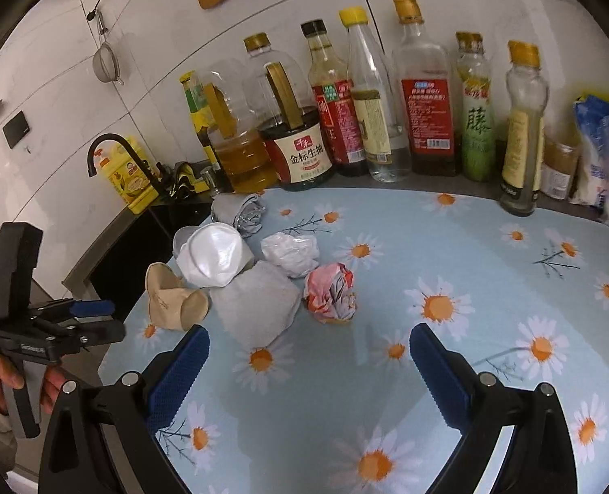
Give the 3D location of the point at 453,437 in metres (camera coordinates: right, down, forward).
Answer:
(0.101, 0.127, 0.107)

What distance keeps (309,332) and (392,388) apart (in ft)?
0.288

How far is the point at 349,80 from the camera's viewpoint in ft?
0.870

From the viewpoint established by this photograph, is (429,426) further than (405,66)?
No

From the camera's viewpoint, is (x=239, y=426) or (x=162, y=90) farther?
(x=162, y=90)

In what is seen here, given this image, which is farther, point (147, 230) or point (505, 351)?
point (147, 230)

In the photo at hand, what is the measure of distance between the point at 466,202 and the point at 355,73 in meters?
0.210

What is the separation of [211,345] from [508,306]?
28.7cm

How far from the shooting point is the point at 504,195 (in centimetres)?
22.0

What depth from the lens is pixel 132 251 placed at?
642mm

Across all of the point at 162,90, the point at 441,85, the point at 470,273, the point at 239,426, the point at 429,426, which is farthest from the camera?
the point at 162,90

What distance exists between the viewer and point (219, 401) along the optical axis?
0.183 metres

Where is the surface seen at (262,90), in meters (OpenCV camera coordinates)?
(-0.065, -0.240, 0.325)

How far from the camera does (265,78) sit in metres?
0.291

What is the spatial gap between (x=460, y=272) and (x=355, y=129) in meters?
0.235

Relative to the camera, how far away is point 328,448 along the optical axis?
0.133 m

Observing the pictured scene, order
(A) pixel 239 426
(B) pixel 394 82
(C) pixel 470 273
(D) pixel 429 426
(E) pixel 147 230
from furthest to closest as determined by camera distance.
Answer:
(E) pixel 147 230 → (B) pixel 394 82 → (C) pixel 470 273 → (A) pixel 239 426 → (D) pixel 429 426

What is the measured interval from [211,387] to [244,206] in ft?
0.714

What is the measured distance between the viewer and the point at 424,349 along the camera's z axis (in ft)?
0.297

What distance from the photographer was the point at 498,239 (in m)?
0.205

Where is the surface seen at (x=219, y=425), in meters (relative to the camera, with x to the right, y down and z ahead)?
(-0.075, 0.153, 0.166)

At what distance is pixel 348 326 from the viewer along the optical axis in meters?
0.204

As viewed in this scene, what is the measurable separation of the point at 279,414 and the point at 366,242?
0.191 m
